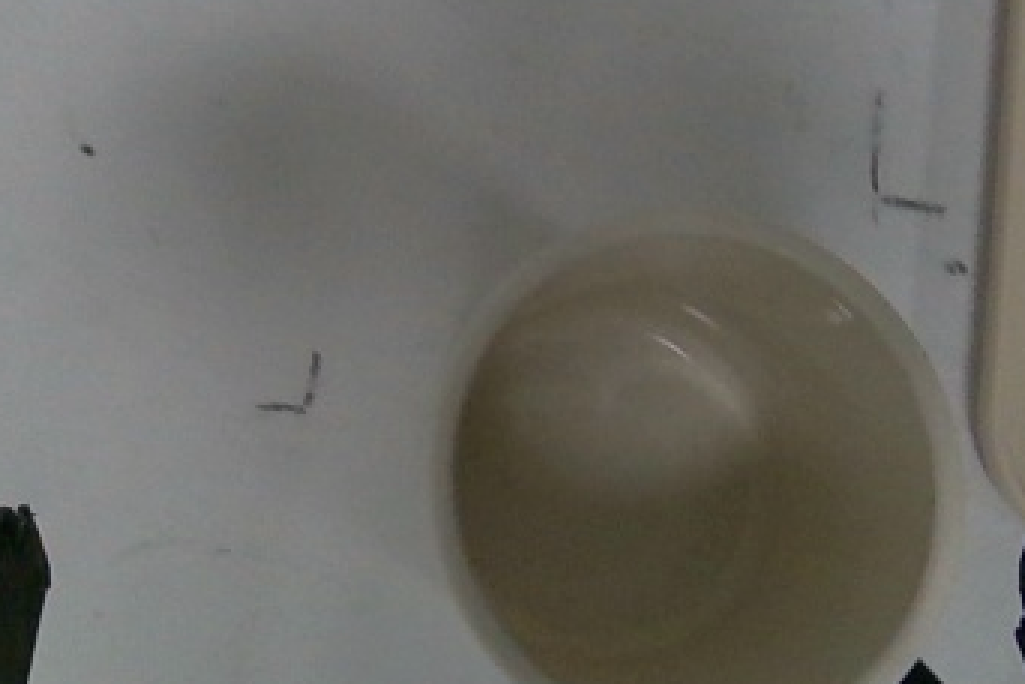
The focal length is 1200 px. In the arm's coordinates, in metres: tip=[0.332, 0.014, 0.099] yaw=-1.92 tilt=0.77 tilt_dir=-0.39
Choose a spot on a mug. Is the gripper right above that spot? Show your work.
Mug: pixel (702, 481)
Where the gripper would land: (383, 550)
Gap right in the picture ≈ 0.075 m
Gap up in the picture ≈ 0.018 m
Picture right, in the arm's axes = (cos(yaw), sin(yaw)) = (cos(-1.92), sin(-1.92)) = (-0.342, -0.940)
Picture up, in the arm's axes = (-sin(yaw), cos(yaw)) = (0.940, -0.342)
Move = gap right × picture right + gap up × picture up = 0.075 × (-0.342, -0.940) + 0.018 × (0.940, -0.342) = (-0.009, -0.077) m
Goal = tip + move = (0.332, 0.014) + (-0.009, -0.077) = (0.323, -0.063) m
Distance to move = √((-0.009)² + (-0.077)²) = 0.078 m
Lined up (within 0.02 m)? 0.078 ≥ 0.02, so no
